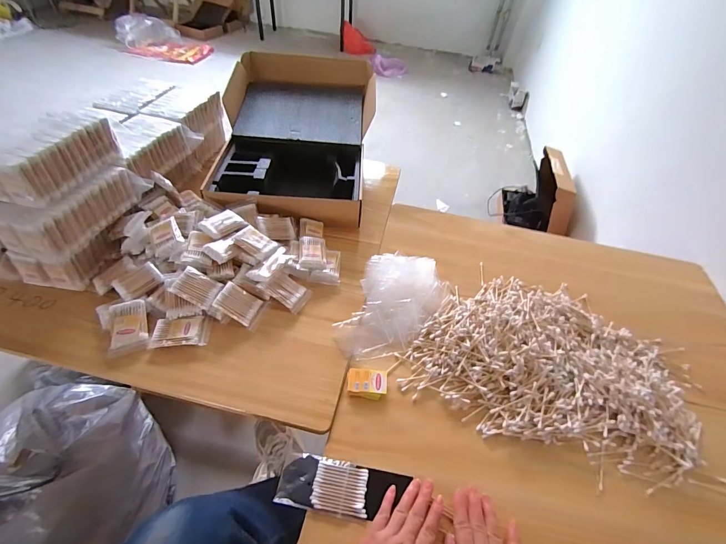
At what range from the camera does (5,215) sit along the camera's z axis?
558 mm

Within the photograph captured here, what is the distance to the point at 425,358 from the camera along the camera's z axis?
0.596 metres

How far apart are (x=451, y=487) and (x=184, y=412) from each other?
828 millimetres

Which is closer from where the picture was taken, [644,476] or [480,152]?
[644,476]

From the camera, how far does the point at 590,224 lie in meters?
1.420

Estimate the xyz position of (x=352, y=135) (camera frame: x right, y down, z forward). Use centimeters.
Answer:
(-3.0, -37.6, 91.5)

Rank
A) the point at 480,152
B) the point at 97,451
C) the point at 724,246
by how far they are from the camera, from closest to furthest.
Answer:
the point at 97,451 < the point at 724,246 < the point at 480,152

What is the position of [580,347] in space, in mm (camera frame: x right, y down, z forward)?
(412, 143, 629)

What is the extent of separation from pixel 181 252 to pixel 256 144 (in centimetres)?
38.7

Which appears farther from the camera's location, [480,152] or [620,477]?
[480,152]

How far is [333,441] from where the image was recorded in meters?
0.497

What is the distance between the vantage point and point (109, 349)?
55.4 cm

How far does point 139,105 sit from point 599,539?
4.389ft

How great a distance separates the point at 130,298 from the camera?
0.594 meters

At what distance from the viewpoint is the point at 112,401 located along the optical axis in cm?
89.9

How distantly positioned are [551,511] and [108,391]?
109.3 centimetres

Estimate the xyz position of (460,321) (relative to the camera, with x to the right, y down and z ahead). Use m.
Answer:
(0.185, 0.094, 0.633)

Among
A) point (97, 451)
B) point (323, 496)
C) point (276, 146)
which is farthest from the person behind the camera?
point (276, 146)

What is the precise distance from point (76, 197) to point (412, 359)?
0.670 m

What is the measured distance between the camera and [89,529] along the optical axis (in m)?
0.673

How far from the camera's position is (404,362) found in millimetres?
594

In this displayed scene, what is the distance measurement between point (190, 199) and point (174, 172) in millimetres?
107

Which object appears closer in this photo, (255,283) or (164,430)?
(255,283)
